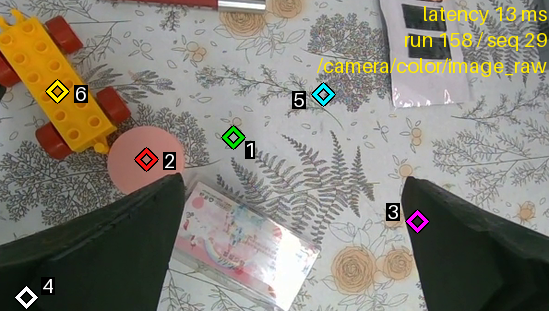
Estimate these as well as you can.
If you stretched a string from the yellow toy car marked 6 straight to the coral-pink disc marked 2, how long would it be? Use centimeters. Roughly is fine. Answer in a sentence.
The distance of the yellow toy car marked 6 from the coral-pink disc marked 2 is about 8 cm.
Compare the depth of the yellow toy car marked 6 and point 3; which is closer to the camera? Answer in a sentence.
The yellow toy car marked 6 and point 3 differ in depth, and the closer of them is point 3.
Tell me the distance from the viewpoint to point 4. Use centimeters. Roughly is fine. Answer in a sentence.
Point 4 has a depth from the camera of 7 cm.
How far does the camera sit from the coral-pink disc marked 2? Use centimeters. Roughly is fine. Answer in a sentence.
The coral-pink disc marked 2 appears at a camera distance of 30 cm.
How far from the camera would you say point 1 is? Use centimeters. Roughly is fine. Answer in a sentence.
The camera is separated from point 1 by 33 cm.
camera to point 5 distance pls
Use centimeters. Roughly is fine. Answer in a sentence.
Seen from the camera, point 5 lies at a depth of 34 cm.
